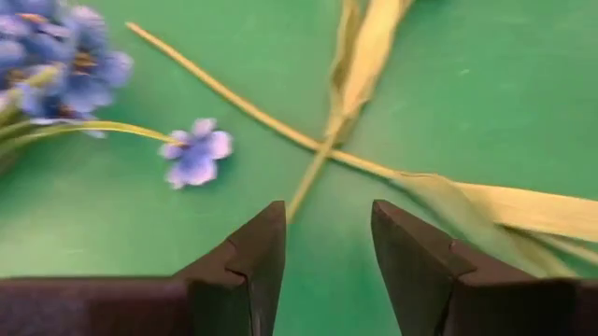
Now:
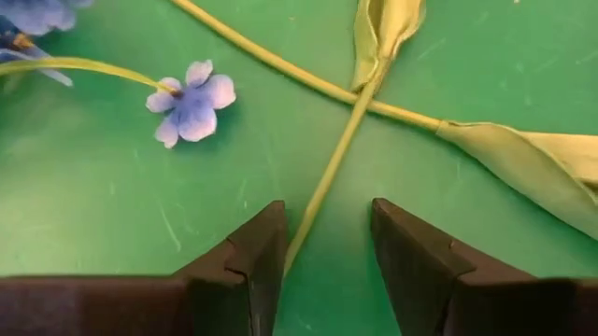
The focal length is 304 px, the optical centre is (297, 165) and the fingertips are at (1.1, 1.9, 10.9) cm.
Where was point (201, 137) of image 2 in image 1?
[203, 181]
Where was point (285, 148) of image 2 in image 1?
[269, 191]
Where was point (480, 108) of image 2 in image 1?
[426, 161]
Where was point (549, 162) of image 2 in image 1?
[473, 208]
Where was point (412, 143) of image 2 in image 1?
[371, 188]
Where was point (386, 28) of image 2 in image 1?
[345, 93]
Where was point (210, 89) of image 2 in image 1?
[211, 142]
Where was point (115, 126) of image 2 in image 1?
[135, 171]
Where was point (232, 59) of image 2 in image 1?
[229, 116]
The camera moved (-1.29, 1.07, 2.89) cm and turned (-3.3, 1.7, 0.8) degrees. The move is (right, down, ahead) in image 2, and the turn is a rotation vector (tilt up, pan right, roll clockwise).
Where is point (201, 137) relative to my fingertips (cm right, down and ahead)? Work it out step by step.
Match in image 1: (203, 181)
Lens distortion: small
Corrected for the turn = (203, 181) rotated by (3.3, -1.7, -0.8) degrees = (193, 165)
Disparity in y = 165 - 137 = 28 px
Pixels from centre = 165 - 165 = 0 px
Depth = (focal length * move down - pixels from centre * move ahead) / disparity = (304 * 1.07 - 0 * 2.89) / 28 = (325.28 - 0) / 28 = 325.28 / 28 = 11.6 cm
Right of the camera = (x - centre x) * depth / focal length = (201 - 297) * 11.6 / 304 = -3.7 cm
Down from the camera = (y - centre y) * depth / focal length = (137 - 165) * 11.6 / 304 = -1.1 cm
Offset = (right, down, depth) - fingertips = (-3.7, -1.1, 11.6) - (1.1, 1.9, 10.9) = (-4.8, -3.0, 0.7) cm
Between the fingers? no
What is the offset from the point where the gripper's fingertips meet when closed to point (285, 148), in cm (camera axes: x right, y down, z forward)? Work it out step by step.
Match in image 1: (269, 191)
Lens distortion: small
Corrected for the turn = (269, 191) rotated by (3.3, -1.7, -0.8) degrees = (260, 174)
Disparity in y = 174 - 148 = 26 px
Pixels from centre = 174 - 165 = 9 px
Depth = (focal length * move down - pixels from centre * move ahead) / disparity = (304 * 1.07 - 9 * 2.89) / 26 = (325.28 - 26.01) / 26 = 299.27 / 26 = 11.5 cm
Right of the camera = (x - centre x) * depth / focal length = (285 - 297) * 11.5 / 304 = -0.5 cm
Down from the camera = (y - centre y) * depth / focal length = (148 - 165) * 11.5 / 304 = -0.6 cm
Offset = (right, down, depth) - fingertips = (-0.5, -0.6, 11.5) - (1.1, 1.9, 10.9) = (-1.6, -2.5, 0.6) cm
Between the fingers? no
